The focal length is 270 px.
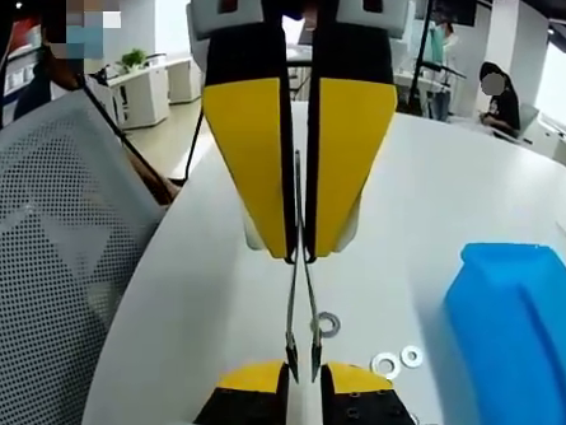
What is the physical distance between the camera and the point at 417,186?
31.8cm

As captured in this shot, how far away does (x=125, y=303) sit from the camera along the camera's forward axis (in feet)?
0.563

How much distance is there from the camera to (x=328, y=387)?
0.077 metres

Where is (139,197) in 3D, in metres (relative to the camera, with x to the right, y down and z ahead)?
(-0.144, -0.018, 0.243)

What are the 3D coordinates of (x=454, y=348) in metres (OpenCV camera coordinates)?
(0.119, 0.092, 0.141)

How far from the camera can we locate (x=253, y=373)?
86 mm

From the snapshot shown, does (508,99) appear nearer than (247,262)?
No

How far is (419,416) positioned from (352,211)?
137 millimetres

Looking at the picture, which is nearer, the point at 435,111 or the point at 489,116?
the point at 489,116

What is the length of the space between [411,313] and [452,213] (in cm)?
16.8

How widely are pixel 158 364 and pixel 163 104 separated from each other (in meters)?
3.585

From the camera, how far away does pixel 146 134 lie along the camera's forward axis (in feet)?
8.899

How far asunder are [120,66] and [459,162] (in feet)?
12.753

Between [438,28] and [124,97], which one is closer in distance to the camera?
[438,28]

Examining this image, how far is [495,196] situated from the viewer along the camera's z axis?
316mm

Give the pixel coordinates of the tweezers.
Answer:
(290, 308)

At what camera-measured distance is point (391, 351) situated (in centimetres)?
14.5

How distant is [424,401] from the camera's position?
11.4cm
